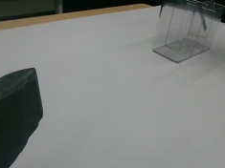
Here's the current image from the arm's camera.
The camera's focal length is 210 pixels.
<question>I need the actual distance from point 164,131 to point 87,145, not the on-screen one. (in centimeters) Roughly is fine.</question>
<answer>8 centimeters</answer>
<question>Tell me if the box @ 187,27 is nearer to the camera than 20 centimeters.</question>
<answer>no</answer>
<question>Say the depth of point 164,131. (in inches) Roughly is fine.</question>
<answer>8 inches</answer>
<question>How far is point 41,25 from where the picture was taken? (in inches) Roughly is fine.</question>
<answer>17 inches</answer>
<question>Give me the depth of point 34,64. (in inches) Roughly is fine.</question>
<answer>12 inches</answer>
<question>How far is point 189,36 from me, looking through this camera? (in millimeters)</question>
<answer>330 millimeters</answer>
